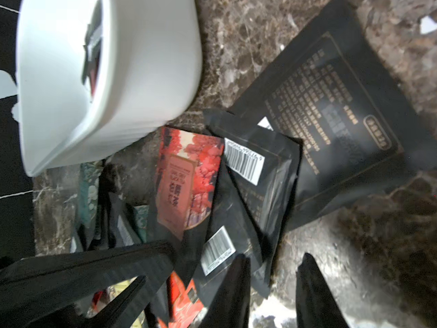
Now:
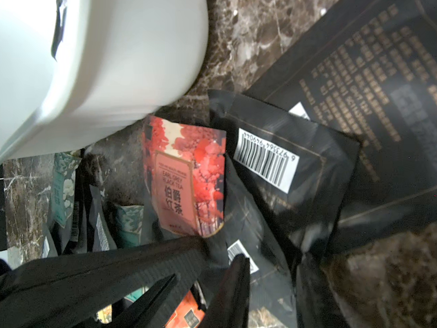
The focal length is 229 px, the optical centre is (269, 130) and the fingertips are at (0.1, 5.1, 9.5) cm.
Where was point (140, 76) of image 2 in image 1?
[151, 99]
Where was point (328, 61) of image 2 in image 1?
[282, 87]
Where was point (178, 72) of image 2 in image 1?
[180, 94]
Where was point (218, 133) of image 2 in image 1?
[219, 140]
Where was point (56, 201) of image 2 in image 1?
[82, 205]
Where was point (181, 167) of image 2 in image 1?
[187, 166]
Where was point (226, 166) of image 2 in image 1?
[220, 165]
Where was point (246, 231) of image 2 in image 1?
[229, 218]
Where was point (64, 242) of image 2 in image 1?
[89, 241]
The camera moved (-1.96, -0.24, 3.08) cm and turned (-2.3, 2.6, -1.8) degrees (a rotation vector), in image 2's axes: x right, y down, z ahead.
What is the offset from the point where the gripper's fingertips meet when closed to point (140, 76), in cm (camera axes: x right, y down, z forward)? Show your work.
Same point in image 1: (151, 99)
Lens distortion: small
With the camera's turn undone = (151, 99) rotated by (2.3, -2.6, 1.8) degrees = (138, 85)
Parallax in y = 85 - 76 = 9 px, too small to triangulate
Depth by eye: about 10.2 cm
Right of the camera = (x - centre x) * depth / focal length = (140 - 269) * 10.2 / 229 = -5.7 cm
Down from the camera = (y - centre y) * depth / focal length = (76 - 130) * 10.2 / 229 = -2.4 cm
Offset = (right, down, depth) - fingertips = (-5.7, -2.4, 10.2) - (0.1, 5.1, 9.5) = (-5.8, -7.5, 0.7) cm
Between the fingers? no
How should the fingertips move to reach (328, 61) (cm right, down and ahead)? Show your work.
Same point in image 1: (282, 87)
Lens distortion: small
With the camera's turn undone = (282, 87) rotated by (2.3, -2.6, 1.8) degrees = (273, 78)
Parallax in x = 273 - 328 = -55 px
Pixels from centre = 273 - 269 = 4 px
Depth = (focal length * move right - pixels from centre * move ahead) / parallax = (229 * (-1.96) - 4 * 3.08) / (-55) = (-448.84 - 12.32) / (-55) = -461.16 / (-55) = 8.4 cm
Right of the camera = (x - centre x) * depth / focal length = (328 - 269) * 8.4 / 229 = 2.2 cm
Down from the camera = (y - centre y) * depth / focal length = (61 - 130) * 8.4 / 229 = -2.5 cm
Offset = (right, down, depth) - fingertips = (2.2, -2.5, 8.4) - (0.1, 5.1, 9.5) = (2.1, -7.6, -1.1) cm
Between the fingers? no
